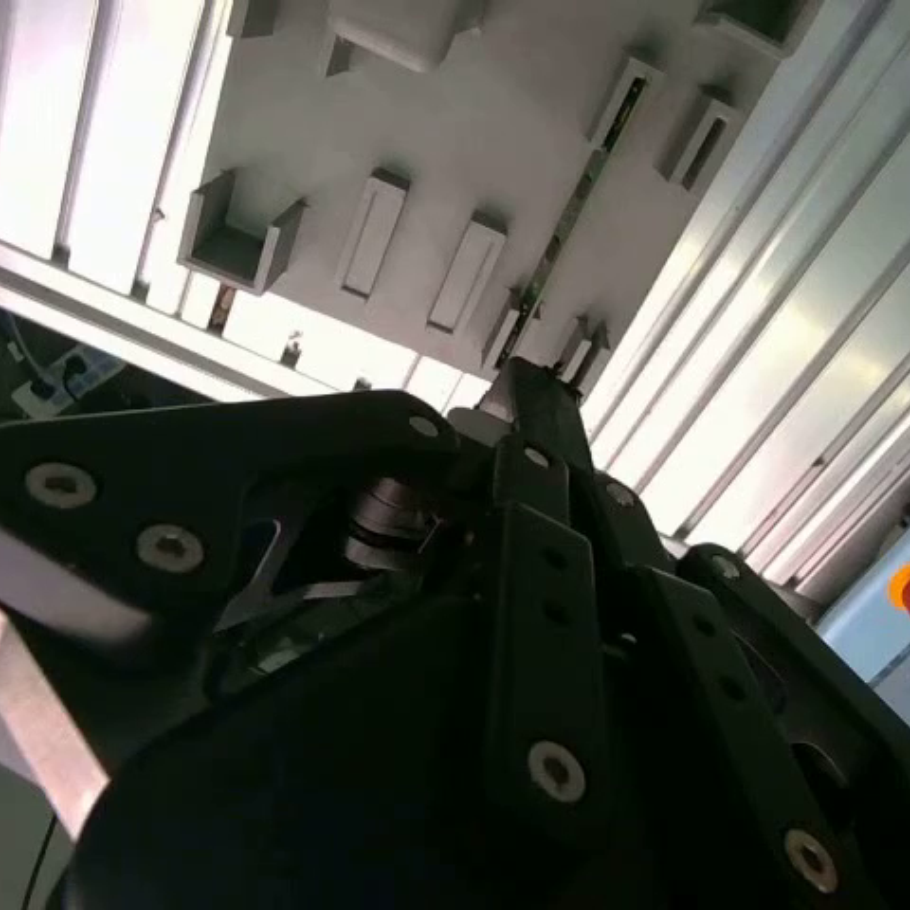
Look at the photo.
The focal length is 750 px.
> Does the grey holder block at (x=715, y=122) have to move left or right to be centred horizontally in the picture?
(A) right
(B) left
(B)
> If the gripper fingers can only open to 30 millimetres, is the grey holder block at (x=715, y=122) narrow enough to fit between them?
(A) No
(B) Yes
(B)
